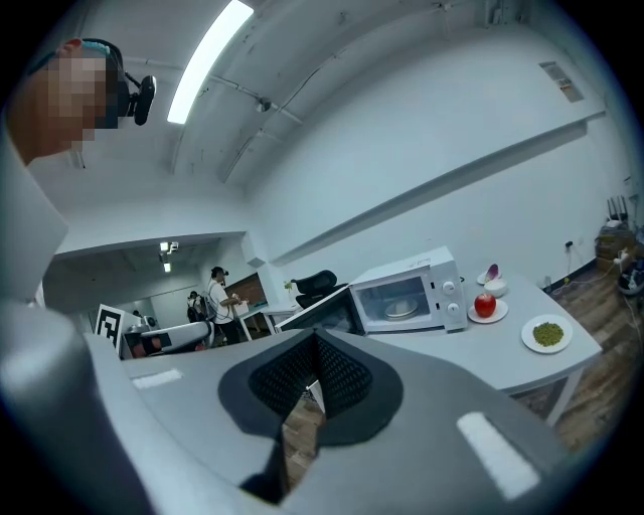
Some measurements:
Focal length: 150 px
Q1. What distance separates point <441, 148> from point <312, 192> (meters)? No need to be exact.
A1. My estimate is 1.46m.

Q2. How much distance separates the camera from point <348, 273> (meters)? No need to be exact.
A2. I'd say 1.89m.

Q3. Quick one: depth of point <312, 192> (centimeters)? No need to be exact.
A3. That's 184cm.

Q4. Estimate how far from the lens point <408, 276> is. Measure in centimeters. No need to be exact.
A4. I'd say 50cm.

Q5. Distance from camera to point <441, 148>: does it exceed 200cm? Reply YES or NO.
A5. NO

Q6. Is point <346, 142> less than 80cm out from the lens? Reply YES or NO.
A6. NO

